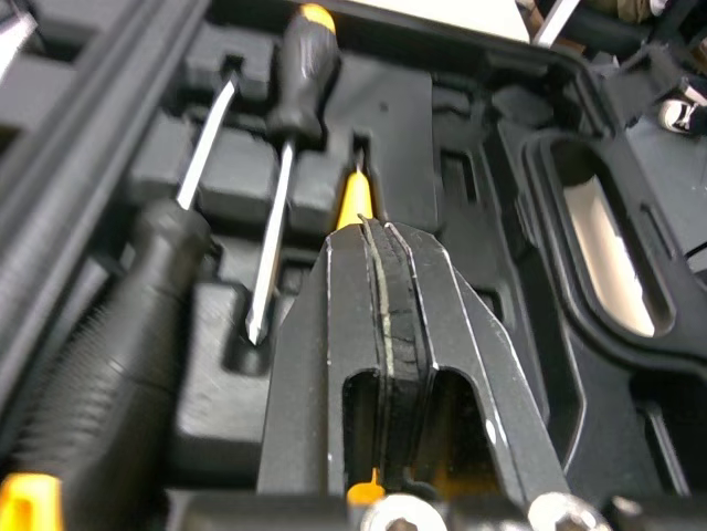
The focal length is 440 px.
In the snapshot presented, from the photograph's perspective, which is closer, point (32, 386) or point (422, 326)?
point (422, 326)

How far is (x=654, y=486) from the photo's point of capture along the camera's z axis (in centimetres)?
10.8

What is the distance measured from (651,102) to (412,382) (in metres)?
0.193

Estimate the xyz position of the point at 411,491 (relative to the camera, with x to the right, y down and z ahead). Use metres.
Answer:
(0.009, 0.036, 0.067)

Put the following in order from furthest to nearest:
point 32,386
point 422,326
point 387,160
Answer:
point 387,160, point 32,386, point 422,326

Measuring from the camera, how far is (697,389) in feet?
0.404

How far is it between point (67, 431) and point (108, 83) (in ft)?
0.357

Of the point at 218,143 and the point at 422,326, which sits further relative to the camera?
the point at 218,143

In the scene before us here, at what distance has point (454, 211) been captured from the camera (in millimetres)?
165

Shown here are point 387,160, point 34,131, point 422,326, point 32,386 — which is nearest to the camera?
point 422,326

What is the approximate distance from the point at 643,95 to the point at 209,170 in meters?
0.184

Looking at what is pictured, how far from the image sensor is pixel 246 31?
0.659 feet

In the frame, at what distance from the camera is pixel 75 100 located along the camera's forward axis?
12.9 cm

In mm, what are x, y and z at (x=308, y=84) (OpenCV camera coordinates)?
(-17, -67, 164)

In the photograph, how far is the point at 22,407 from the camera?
0.291ft

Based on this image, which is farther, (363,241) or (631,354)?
(631,354)

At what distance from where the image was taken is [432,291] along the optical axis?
67 millimetres

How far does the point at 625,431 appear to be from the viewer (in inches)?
4.57

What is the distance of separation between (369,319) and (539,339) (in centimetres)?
9.0

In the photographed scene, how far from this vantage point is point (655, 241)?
150 mm

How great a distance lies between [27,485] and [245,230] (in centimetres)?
8.3

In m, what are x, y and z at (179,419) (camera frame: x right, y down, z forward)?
(-0.038, 0.034, 0.094)

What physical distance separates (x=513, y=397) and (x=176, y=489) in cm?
7.9
